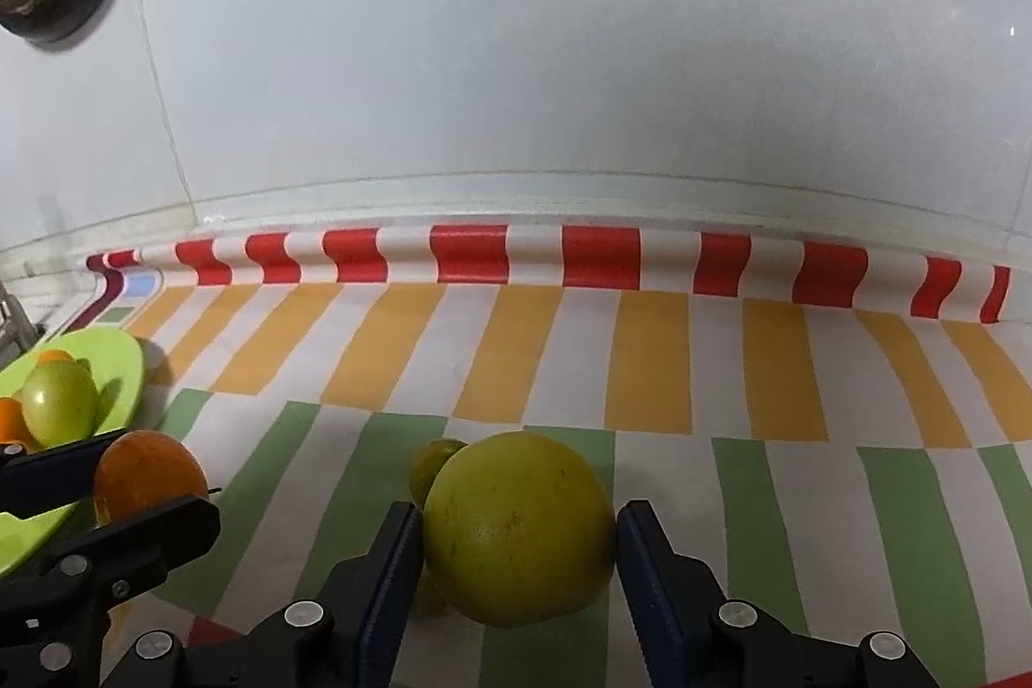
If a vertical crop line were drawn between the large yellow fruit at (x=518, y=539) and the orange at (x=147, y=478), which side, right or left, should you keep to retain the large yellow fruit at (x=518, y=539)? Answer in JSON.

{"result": "right"}

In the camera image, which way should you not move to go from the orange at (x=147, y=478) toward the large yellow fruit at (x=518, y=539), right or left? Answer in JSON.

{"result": "left"}

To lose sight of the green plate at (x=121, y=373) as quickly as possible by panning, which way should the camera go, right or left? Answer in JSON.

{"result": "right"}

